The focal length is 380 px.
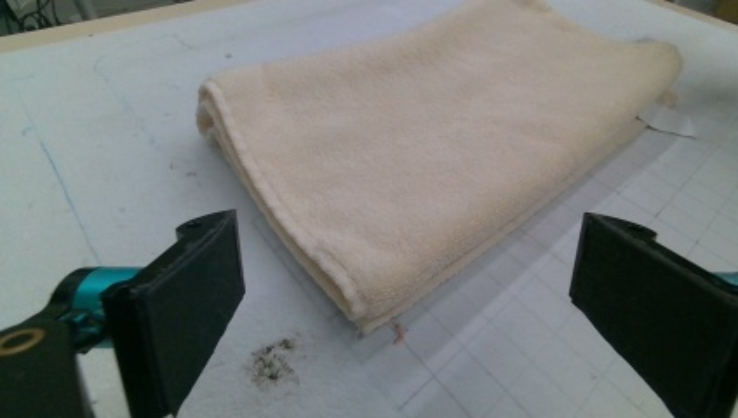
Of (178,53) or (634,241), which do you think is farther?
(178,53)

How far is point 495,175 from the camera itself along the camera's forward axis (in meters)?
0.20

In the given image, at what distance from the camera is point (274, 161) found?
0.662 feet

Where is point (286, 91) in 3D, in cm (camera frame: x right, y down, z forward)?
(-5.1, -7.3, 23.4)

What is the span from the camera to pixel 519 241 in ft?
0.69

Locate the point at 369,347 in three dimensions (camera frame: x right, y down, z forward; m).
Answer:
(0.000, 0.061, 0.165)

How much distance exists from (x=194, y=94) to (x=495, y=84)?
8.73 inches

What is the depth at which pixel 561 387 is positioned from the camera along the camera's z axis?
0.16 meters

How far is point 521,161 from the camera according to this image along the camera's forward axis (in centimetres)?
21.5

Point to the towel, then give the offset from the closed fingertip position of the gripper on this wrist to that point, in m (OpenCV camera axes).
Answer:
(436,148), offset (0.029, -0.042, 0.107)

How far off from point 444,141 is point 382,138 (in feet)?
0.12

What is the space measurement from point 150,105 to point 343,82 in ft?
0.46

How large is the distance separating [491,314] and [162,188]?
0.627 feet

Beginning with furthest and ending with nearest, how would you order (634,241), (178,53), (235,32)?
(235,32) > (178,53) > (634,241)

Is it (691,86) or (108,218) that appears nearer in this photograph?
(108,218)

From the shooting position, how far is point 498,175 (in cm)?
20.4

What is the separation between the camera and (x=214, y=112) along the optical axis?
7.97 inches

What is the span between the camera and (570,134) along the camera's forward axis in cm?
23.3
